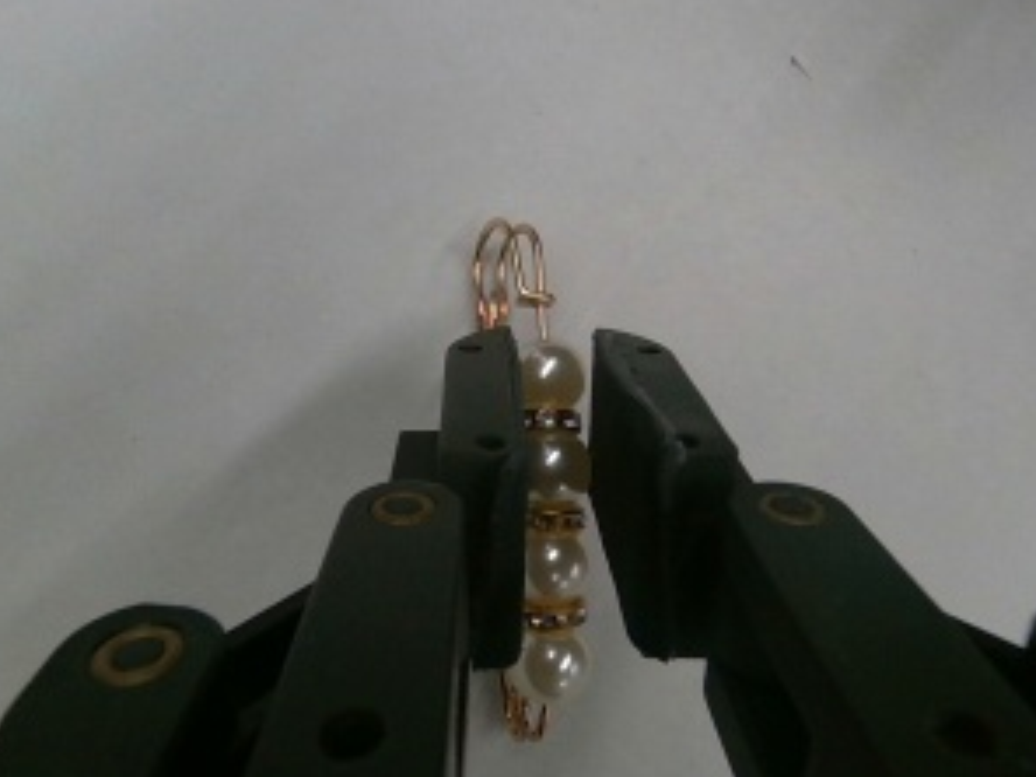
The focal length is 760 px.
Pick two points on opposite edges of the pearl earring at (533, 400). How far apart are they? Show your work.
Real span ~ 7.2 cm
Opposite edges: (522, 227), (554, 705)
Span in pixels = sqrt((554 - 522)**2 + (705 - 227)**2) = 479 px
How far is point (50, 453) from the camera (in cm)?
9.9
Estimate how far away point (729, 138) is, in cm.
13.9
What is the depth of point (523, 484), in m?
0.081
